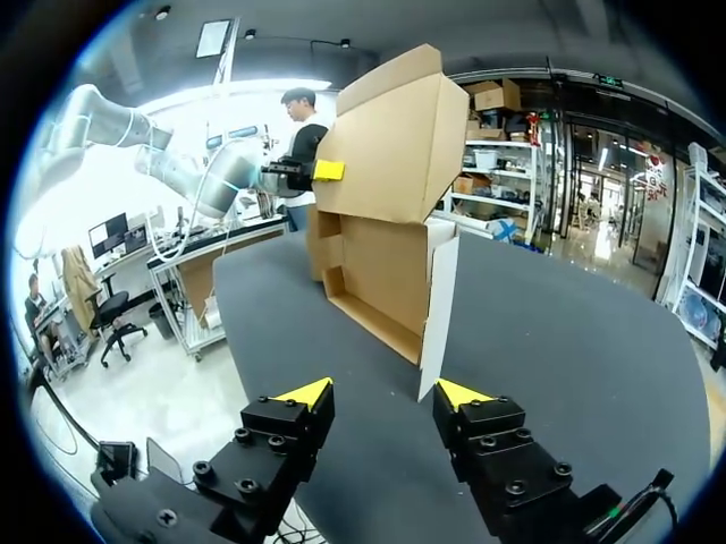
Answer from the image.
Prompt: From where the camera sits, does pixel (x=210, y=264) lie nearer than the box at (x=391, y=273)?
1. No
2. Yes
Response: 1

Prompt: From where the camera sits, does pixel (x=255, y=316) lie nearer than pixel (x=403, y=366)?
1. No
2. Yes
Response: 1

Prompt: From where the camera sits, does pixel (x=195, y=362) lie nearer than pixel (x=473, y=158)?
1. No
2. Yes
Response: 2

Prompt: From where the camera sits, does pixel (x=573, y=283) lie nearer than pixel (x=380, y=300)?
1. No
2. Yes
Response: 1

Prompt: Calculate the distance from the box at (x=391, y=273) to pixel (x=403, y=366).
1. 10.8cm
2. 5.6cm
3. 2.9cm
4. 1.5cm
Response: 1

Prompt: Taking depth into account, what's the distance between pixel (x=195, y=362) and pixel (x=380, y=300)?
1. 251.8cm
2. 160.7cm
Response: 2

